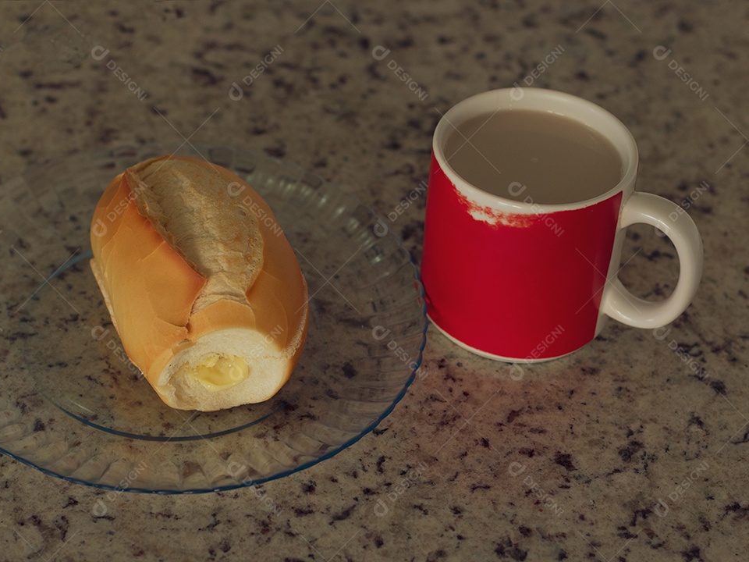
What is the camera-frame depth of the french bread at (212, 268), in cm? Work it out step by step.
Edge pixels: (195, 157), (195, 411)
Physical size across the view ~ 10.6 cm
Apparent size = 411 - 157 = 254 px
Focal length ~ 1850 px
Depth = focal length * physical size / apparent size = 1850 * 10.6 / 254 = 77.2 cm
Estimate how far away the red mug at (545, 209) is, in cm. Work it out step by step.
Edge pixels: (422, 242), (702, 242)
Physical size across the view ~ 11.8 cm
Apparent size = 702 - 422 = 280 px
Depth = focal length * physical size / apparent size = 1850 * 11.8 / 280 = 78.0 cm
